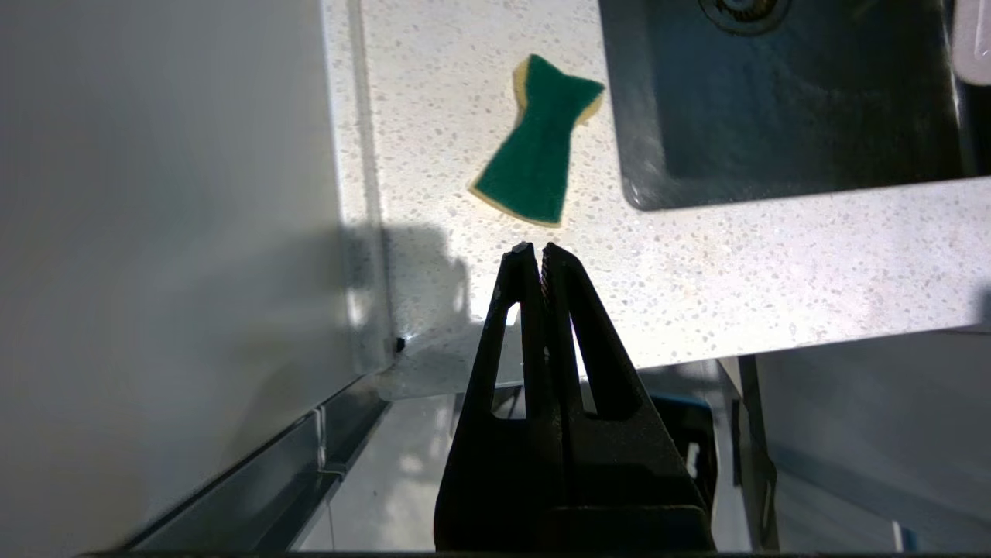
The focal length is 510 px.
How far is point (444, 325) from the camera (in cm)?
30.6
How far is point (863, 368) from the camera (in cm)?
82.3
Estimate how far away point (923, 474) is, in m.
0.714
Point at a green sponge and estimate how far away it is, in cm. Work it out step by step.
Position in the image: (521, 184)
Endpoints: (511, 214), (564, 75)
Size in pixels = √((564 - 511)² + (214 - 75)²) = 149 px
Real size ≈ 9.3 cm
Distance = focal length × real size / size in pixels = 510 × 9.3 / 149 = 31.8 cm
